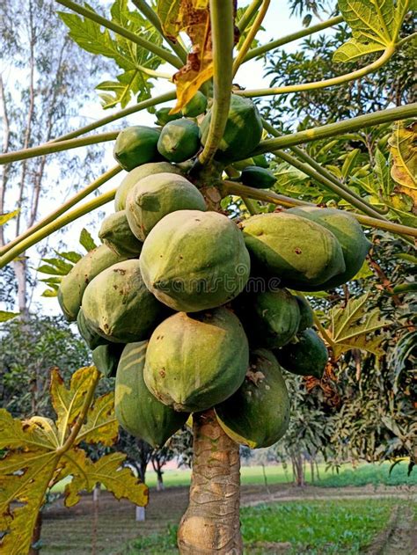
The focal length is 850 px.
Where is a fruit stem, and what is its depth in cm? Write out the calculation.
Pixel: (325, 82)
Endpoints: (244, 96), (391, 55)
Apparent size = √((391 − 244)² + (96 − 55)²) = 153 px
Actual size ≈ 24.5 cm
Distance = focal length × actual size / apparent size = 850 × 24.5 / 153 = 136.1 cm
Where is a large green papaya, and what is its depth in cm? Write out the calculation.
Pixel: (194, 260)
Endpoints: (140, 259), (249, 261)
Apparent size = √((249 − 140)² + (261 − 259)²) = 109 px
Actual size ≈ 13.3 cm
Distance = focal length × actual size / apparent size = 850 × 13.3 / 109 = 103.7 cm
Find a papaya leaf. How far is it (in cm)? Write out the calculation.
Pixel: (355, 327)
Endpoints: (332, 344), (378, 311)
Apparent size = √((378 − 332)² + (344 − 311)²) = 57 px
Actual size ≈ 11.0 cm
Distance = focal length × actual size / apparent size = 850 × 11.0 / 57 = 164.0 cm
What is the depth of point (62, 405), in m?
1.730
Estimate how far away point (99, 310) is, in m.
1.115
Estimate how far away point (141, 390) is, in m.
1.119
